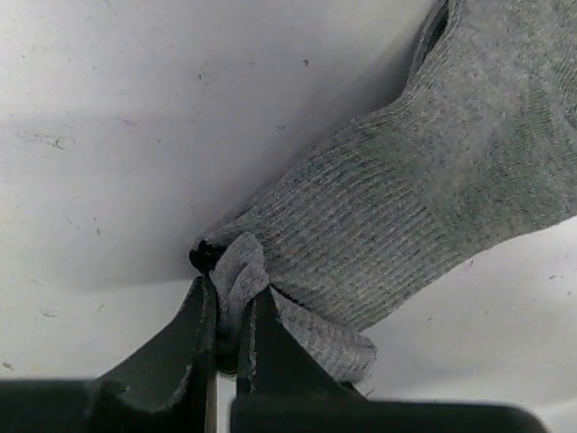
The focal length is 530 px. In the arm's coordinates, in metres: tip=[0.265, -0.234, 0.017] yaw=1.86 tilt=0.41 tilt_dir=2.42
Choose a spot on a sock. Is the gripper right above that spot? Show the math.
Sock: pixel (504, 131)
Where the gripper would land: (227, 266)
Error right in the picture ≈ 0.078 m
Error up in the picture ≈ 0.037 m
Picture right, in the arm's axes = (cos(yaw), sin(yaw)) = (cos(1.86), sin(1.86)) = (-0.285, 0.958)
Picture up, in the arm's axes = (-sin(yaw), cos(yaw)) = (-0.958, -0.285)
Move = error right * picture right + error up * picture up = 0.078 * (-0.285, 0.958) + 0.037 * (-0.958, -0.285) = (-0.058, 0.064) m
Goal = tip + move = (0.265, -0.234) + (-0.058, 0.064) = (0.207, -0.170) m
Length of the move = sqrt((-0.058)^2 + 0.064^2) = 0.086 m
Lined up (within 0.02 m)? 0.086 >= 0.02, so no
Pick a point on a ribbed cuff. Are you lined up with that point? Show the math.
Ribbed cuff: pixel (274, 246)
Where the gripper would land: (227, 266)
Error right in the picture ≈ 0.012 m
Error up in the picture ≈ 0.009 m
Picture right, in the arm's axes = (cos(yaw), sin(yaw)) = (cos(1.86), sin(1.86)) = (-0.285, 0.958)
Picture up, in the arm's axes = (-sin(yaw), cos(yaw)) = (-0.958, -0.285)
Move = error right * picture right + error up * picture up = 0.012 * (-0.285, 0.958) + 0.009 * (-0.958, -0.285) = (-0.012, 0.009) m
Goal = tip + move = (0.265, -0.234) + (-0.012, 0.009) = (0.253, -0.225) m
Length of the move = sqrt((-0.012)^2 + 0.009^2) = 0.015 m
Lined up (within 0.02 m)? 0.015 < 0.02, so yes
